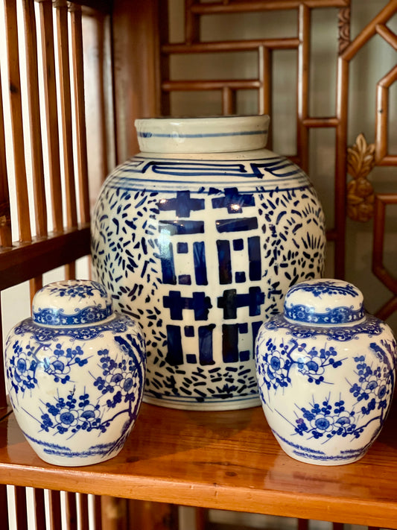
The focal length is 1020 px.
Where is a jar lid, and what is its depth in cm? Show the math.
Pixel: (202, 133)
Opposite edges: (138, 136), (266, 132)
Size in the image = sqrt((266 - 138)^2 + (136 - 132)^2) = 128 px
Physical size ≈ 10.7 cm
Depth = focal length * physical size / size in the image = 1020 * 10.7 / 128 = 85.3 cm
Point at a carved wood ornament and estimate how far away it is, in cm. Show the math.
Pixel: (360, 180)
Opposite edges: (360, 134), (360, 221)
Size in the image = 221 - 134 = 87 px
Physical size ≈ 8.1 cm
Depth = focal length * physical size / size in the image = 1020 * 8.1 / 87 = 95.0 cm
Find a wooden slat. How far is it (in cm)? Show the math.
Pixel: (80, 114)
Opposite edges: (75, 8), (84, 221)
Size in the image = sqrt((84 - 75)^2 + (221 - 8)^2) = 213 px
Physical size ≈ 20.1 cm
Depth = focal length * physical size / size in the image = 1020 * 20.1 / 213 = 96.3 cm
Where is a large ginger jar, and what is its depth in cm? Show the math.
Pixel: (205, 252)
Opposite edges: (194, 406), (212, 118)
Size in the image = sqrt((212 - 194)^2 + (406 - 118)^2) = 289 px
Physical size ≈ 23.7 cm
Depth = focal length * physical size / size in the image = 1020 * 23.7 / 289 = 83.6 cm
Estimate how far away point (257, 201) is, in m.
0.824
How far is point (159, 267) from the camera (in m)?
0.824
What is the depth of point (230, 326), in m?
0.832
